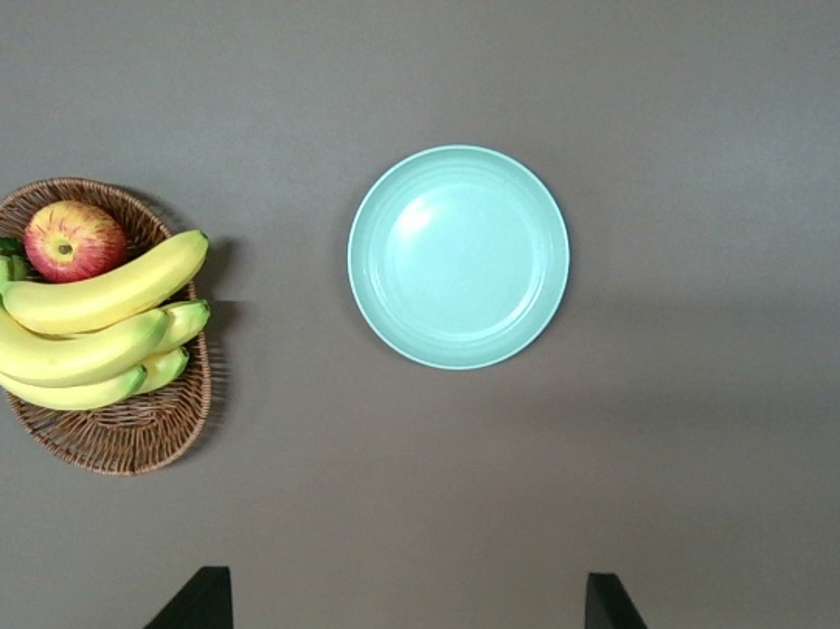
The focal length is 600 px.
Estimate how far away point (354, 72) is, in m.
0.525
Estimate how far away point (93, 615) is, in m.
0.666
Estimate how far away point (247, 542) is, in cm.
63.8
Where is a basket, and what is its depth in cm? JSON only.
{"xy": [137, 435], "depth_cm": 60.1}
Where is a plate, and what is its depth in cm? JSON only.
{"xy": [458, 236], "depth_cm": 55.5}
